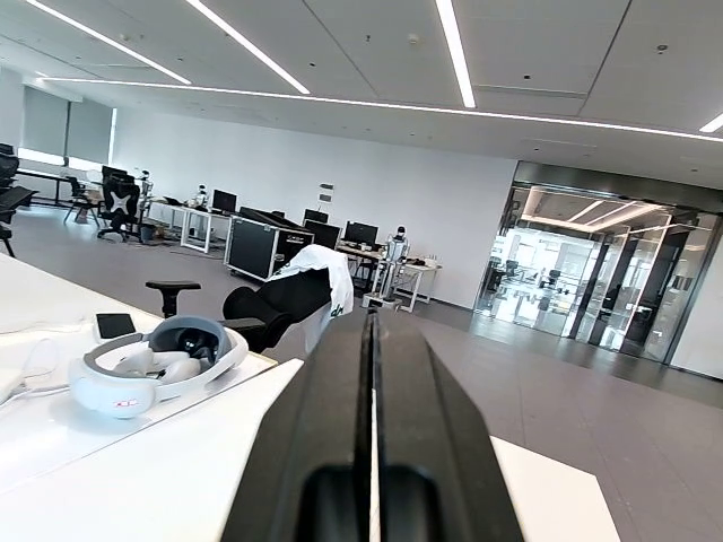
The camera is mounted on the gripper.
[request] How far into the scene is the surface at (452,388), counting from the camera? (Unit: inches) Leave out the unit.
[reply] 2.5
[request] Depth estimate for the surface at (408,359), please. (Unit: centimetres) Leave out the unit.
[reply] 7.0
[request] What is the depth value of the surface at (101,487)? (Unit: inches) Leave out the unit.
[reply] 15.9
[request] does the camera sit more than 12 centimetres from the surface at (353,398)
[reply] No
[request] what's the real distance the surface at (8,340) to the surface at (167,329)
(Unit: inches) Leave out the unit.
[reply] 12.0
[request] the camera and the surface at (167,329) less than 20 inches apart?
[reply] No
